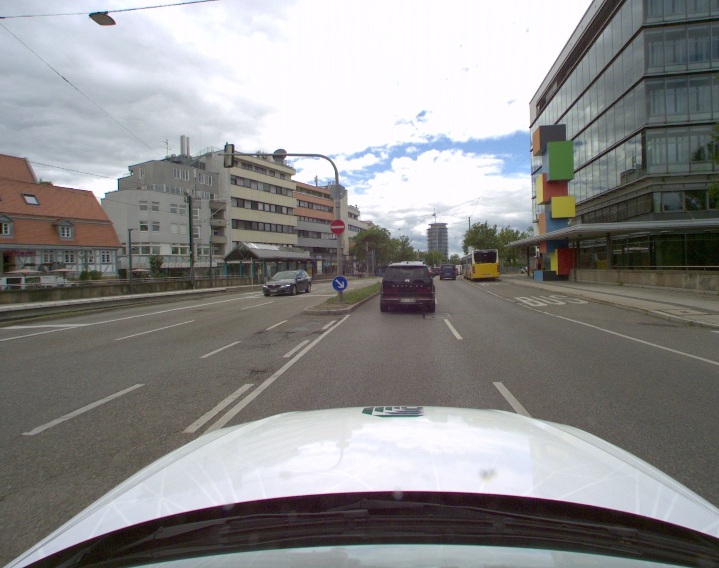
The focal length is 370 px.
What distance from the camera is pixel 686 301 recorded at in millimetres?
11464

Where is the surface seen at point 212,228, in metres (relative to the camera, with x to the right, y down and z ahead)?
(-24.80, -9.49, 65.28)

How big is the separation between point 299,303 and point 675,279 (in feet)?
54.6

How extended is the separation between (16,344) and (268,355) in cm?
675

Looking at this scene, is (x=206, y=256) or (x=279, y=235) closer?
(x=206, y=256)

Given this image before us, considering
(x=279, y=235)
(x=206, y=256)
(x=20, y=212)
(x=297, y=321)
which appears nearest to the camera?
(x=297, y=321)

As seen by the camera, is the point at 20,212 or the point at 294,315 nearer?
the point at 294,315

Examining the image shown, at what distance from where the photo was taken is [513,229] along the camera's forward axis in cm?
6345

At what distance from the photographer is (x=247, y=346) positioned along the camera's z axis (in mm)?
7888

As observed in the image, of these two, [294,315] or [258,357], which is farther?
[294,315]

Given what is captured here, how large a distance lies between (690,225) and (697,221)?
89 cm

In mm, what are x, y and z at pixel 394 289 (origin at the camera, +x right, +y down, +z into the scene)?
(1134, 169, 11739)

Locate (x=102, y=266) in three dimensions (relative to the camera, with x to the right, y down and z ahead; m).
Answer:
(-27.79, -1.97, 42.99)

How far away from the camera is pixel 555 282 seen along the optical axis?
80.3 ft

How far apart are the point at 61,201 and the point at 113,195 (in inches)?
517

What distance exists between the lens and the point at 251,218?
69401 mm

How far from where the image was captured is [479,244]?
54335 mm

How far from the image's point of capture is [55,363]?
696cm

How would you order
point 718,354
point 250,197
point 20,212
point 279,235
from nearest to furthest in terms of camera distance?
point 718,354 → point 20,212 → point 250,197 → point 279,235

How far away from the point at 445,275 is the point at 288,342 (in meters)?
36.5

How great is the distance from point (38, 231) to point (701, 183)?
55909mm

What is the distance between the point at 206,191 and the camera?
64.2 metres

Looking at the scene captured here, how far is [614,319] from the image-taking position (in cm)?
992
